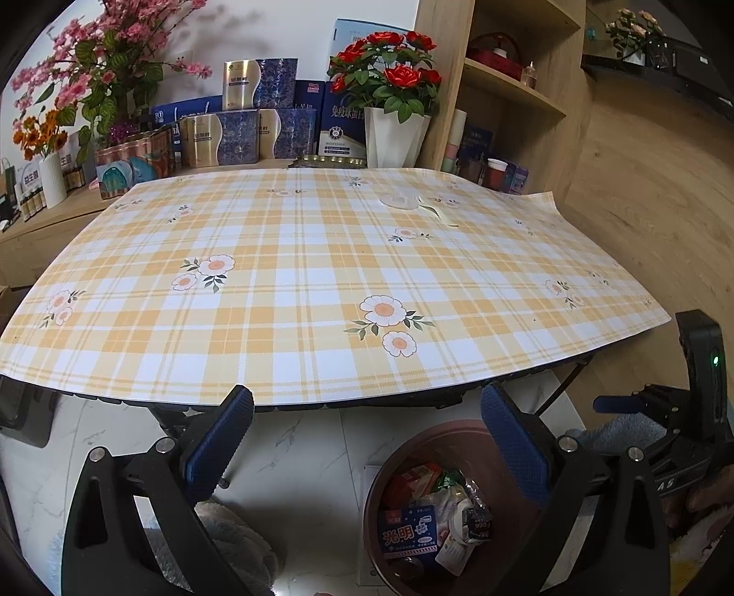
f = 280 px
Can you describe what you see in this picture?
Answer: A table with a yellow and white checked, flowered cover stands in front of boxes and flowers, with an open gripper and a round bin of rubbish in the foreground.
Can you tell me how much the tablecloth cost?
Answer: No, I can't tell its price from the photo
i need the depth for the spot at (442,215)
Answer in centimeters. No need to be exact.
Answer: Its depth is about 45 centimeters.
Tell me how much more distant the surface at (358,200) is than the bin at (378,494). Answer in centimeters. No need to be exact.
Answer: by 19 centimeters
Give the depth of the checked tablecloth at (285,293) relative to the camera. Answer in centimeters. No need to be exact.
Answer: About 24 centimeters.
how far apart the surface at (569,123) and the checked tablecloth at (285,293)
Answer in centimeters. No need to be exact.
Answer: Roughly 98 centimeters in a straight line.
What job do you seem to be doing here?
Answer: Probably clearing rubbish into a bin
